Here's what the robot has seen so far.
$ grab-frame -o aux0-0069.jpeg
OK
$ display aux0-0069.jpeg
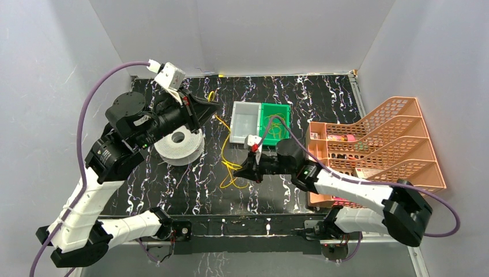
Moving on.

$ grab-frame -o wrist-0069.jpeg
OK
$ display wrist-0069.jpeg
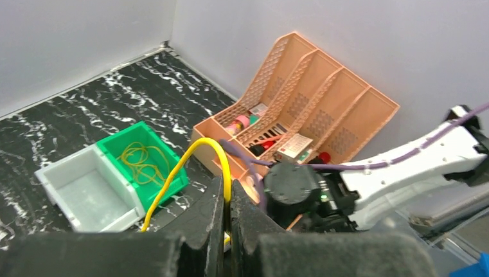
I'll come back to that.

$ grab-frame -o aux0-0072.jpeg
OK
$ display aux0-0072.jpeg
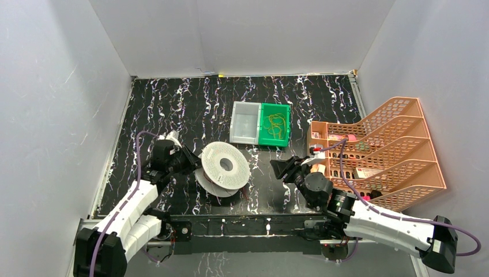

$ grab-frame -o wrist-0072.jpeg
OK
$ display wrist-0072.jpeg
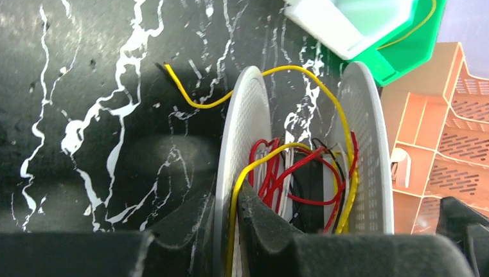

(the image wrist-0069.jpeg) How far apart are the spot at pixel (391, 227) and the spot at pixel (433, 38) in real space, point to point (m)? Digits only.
0.496
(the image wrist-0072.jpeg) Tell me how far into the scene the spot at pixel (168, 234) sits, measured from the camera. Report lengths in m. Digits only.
0.071
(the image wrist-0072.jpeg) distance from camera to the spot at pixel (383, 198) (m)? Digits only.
0.112
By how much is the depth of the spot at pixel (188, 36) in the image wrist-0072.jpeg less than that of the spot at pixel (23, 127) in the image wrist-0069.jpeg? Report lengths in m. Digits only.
0.420
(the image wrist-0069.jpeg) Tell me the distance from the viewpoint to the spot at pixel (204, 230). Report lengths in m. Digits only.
0.074
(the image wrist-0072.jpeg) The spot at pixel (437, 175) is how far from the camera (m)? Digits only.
0.684
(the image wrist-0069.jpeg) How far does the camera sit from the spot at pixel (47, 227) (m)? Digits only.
0.508
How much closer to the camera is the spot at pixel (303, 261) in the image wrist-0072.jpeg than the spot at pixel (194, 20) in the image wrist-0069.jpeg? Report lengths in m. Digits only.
0.888
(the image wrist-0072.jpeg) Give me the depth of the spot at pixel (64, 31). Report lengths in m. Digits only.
0.146
